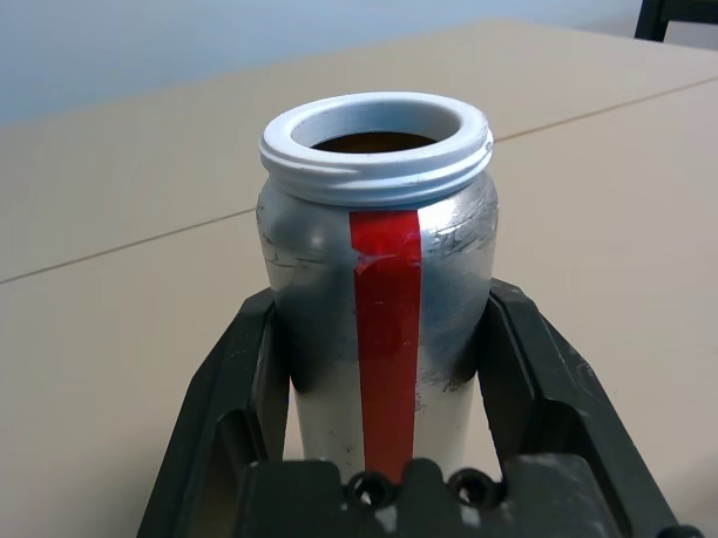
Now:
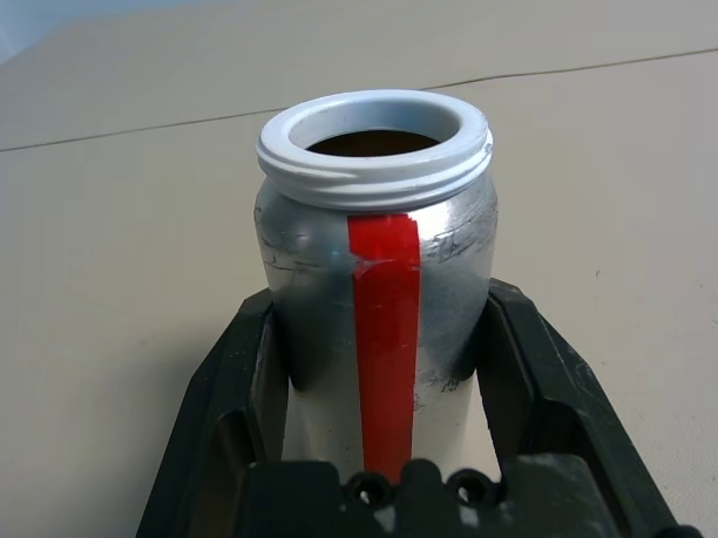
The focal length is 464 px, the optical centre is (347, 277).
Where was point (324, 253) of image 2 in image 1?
moved
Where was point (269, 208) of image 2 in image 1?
on the gripper
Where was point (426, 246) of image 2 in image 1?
moved
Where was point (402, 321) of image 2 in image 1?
moved
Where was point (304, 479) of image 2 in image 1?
on the gripper
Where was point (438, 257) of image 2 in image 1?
moved
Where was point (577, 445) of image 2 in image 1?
on the gripper
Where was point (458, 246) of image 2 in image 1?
moved
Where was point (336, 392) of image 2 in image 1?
on the gripper
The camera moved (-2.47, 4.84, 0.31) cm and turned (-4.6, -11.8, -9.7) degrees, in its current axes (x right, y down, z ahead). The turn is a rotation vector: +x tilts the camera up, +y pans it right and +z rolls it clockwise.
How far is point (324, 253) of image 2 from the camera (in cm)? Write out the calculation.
In image 1: it moved, so can't triangulate
Estimated depth ≈ 8.2 cm
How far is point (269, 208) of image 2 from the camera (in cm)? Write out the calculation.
In image 1: it moves with the camera, so can't triangulate
Estimated depth ≈ 8.9 cm
